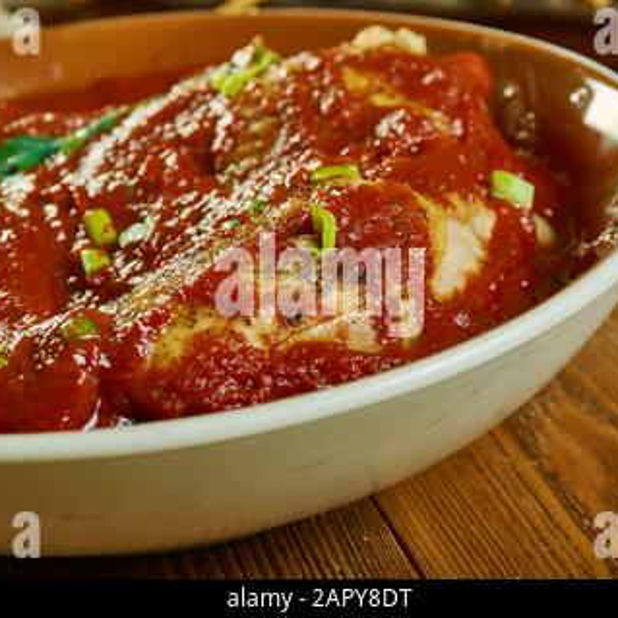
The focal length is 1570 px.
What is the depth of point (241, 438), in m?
0.291
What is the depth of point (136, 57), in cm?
49.6
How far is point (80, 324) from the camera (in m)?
0.330
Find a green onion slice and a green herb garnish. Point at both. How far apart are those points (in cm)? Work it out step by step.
Green onion slice: at (245, 74), depth ≈ 40.3 cm
Green herb garnish: at (30, 154), depth ≈ 41.1 cm
Offset across the image ≈ 6.0 cm
Depth offset = 41.1 - 40.3 = 0.8 cm
Distance = √(offset across the image² + depth offset²) = √(6.0² + 0.8²) = 6.1 cm
